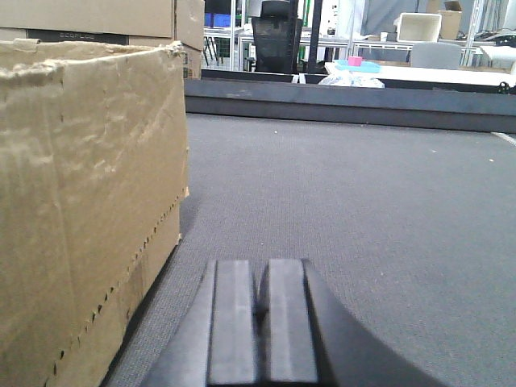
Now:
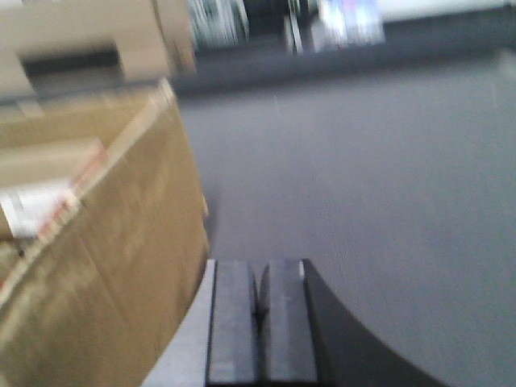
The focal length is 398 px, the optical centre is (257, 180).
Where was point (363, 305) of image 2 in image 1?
[347, 273]
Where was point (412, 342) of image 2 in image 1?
[387, 302]
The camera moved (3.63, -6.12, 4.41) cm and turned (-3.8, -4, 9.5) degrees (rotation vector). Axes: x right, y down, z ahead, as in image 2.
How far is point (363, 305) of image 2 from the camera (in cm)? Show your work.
Same point in image 1: (347, 273)
Lens distortion: small
Without the rotation = (347, 273) rotated by (3.8, 4, -9.5) degrees = (388, 229)
Parallax in y = 229 − 305 = -76 px
Pixels from centre = 229 − 180 = 49 px
Depth = (focal length × move down − pixels from centre × move ahead) / parallax = (398 × (-6.12) − 49 × 4.41) / (-76) = (-2435.76 − 216.09) / (-76) = -2651.85 / (-76) = 34.9 cm
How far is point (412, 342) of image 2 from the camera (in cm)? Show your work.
Same point in image 1: (387, 302)
Lens distortion: small
Without the rotation = (387, 302) rotated by (3.8, 4, -9.5) degrees = (433, 251)
Parallax in y = 251 − 342 = -91 px
Pixels from centre = 251 − 180 = 71 px
Depth = (focal length × move down − pixels from centre × move ahead) / parallax = (398 × (-6.12) − 71 × 4.41) / (-91) = (-2435.76 − 313.11) / (-91) = -2748.87 / (-91) = 30.2 cm
